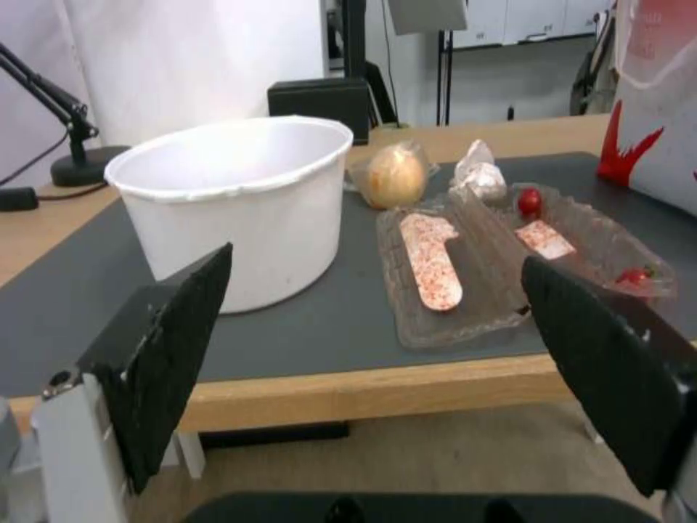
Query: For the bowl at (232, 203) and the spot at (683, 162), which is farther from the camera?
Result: The spot at (683, 162).
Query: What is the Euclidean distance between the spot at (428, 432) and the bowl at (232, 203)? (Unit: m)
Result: 1.085 metres.
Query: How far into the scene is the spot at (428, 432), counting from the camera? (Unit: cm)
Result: 117.0 centimetres.
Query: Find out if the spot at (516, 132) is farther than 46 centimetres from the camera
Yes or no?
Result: Yes.
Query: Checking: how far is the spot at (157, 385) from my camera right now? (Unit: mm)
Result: 79 millimetres.
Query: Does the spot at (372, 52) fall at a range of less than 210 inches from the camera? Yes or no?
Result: Yes.
